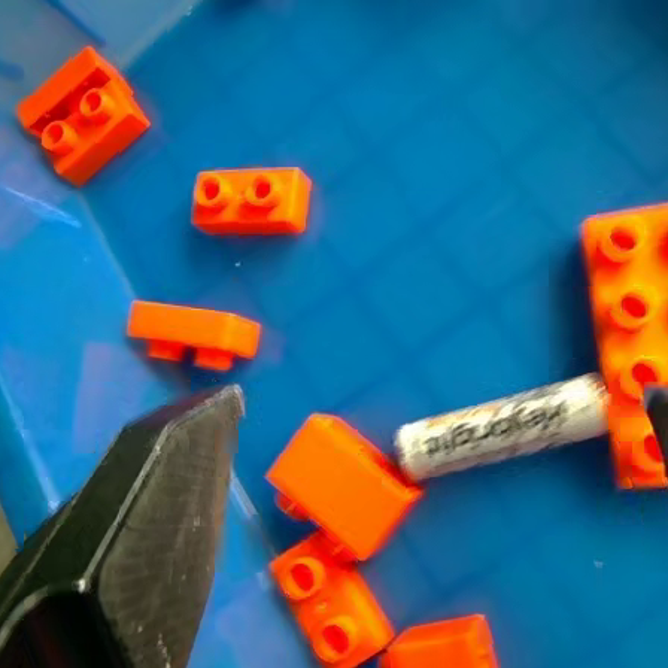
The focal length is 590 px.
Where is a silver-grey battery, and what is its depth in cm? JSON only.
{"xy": [559, 413], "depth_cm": 12.4}
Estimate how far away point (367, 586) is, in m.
0.14
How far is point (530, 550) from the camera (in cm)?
13.2
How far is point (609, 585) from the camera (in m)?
0.13
